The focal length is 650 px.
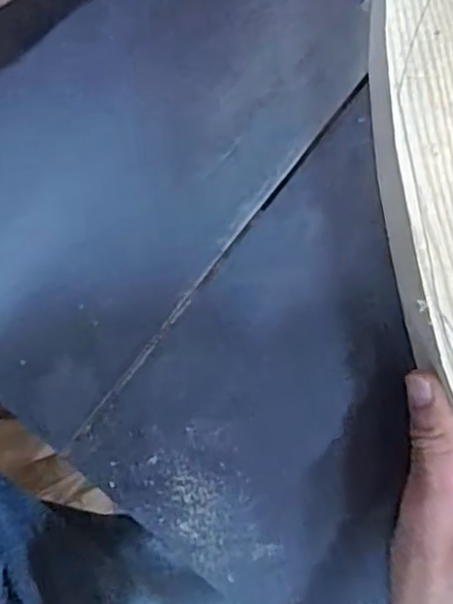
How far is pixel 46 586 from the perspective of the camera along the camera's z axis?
0.445 metres

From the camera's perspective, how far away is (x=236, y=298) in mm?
330

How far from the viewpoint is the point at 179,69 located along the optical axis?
1.121ft

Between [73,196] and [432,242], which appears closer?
[432,242]

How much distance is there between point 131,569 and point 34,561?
0.216ft

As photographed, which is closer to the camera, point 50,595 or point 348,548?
point 348,548

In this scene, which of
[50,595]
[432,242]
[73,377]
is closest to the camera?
[432,242]

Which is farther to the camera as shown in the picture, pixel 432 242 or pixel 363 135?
pixel 363 135

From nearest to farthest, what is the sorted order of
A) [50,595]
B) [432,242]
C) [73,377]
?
[432,242]
[73,377]
[50,595]

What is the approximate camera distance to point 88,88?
344 millimetres

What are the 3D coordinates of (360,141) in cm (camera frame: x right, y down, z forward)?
(7.0, -8.5, 33.5)

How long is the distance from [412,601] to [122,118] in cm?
26.1

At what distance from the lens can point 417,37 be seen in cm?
29.9

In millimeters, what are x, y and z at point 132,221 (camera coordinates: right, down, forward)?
(-49, -43, 339)

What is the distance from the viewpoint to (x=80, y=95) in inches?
13.52

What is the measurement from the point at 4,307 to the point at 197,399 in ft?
0.354

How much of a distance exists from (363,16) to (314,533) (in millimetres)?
267

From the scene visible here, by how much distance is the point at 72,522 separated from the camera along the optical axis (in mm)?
486

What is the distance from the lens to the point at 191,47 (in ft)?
1.123

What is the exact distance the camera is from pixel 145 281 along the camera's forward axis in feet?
1.095

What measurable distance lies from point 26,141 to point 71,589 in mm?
292

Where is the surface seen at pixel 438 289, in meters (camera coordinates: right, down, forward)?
(0.094, -0.006, 0.287)

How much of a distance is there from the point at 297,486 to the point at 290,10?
0.248 metres
